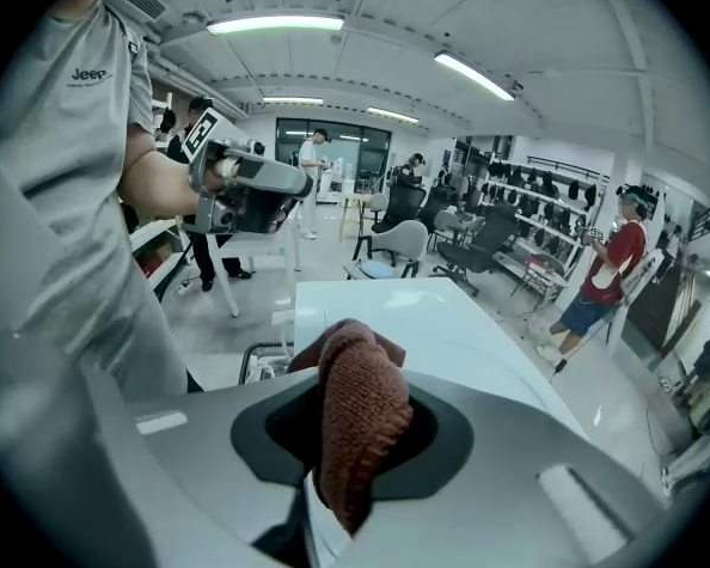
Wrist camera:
Prompt: How far does the camera sit from the spot at column 509, row 275?
A) 1346 millimeters B) 708 millimeters C) 4874 millimeters D) 2562 millimeters
Response: D)

Prompt: I'm trying to tell which is farther from the camera, the spot at column 256, row 158 or the spot at column 293, row 200.
A) the spot at column 256, row 158 B) the spot at column 293, row 200
Response: B)

Prompt: Work out how far the spot at column 416, row 197 is from the camera's viewpoint.
A) 2303 millimeters B) 4748 millimeters C) 9786 millimeters
Response: A)

